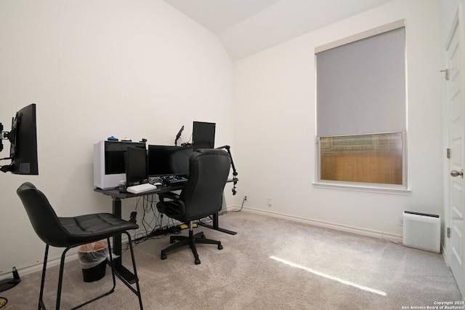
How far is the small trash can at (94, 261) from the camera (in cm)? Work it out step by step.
Edges: (92, 242), (92, 282)
Physical size ~ 35.3 cm
Size in the image = 282 - 242 = 40 px
Focal length ~ 210 px
Depth = focal length * physical size / size in the image = 210 * 35.3 / 40 = 185.3 cm
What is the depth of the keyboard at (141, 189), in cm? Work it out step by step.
Edges: (127, 191), (155, 185)
Physical size ~ 28.9 cm
Size in the image = sqrt((155 - 127)**2 + (191 - 185)**2) = 29 px
Depth = focal length * physical size / size in the image = 210 * 28.9 / 29 = 209.3 cm
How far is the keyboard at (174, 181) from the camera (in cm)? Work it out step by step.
Edges: (162, 181), (187, 179)
Physical size ~ 32.1 cm
Size in the image = sqrt((187 - 162)**2 + (181 - 179)**2) = 25 px
Depth = focal length * physical size / size in the image = 210 * 32.1 / 25 = 269.6 cm
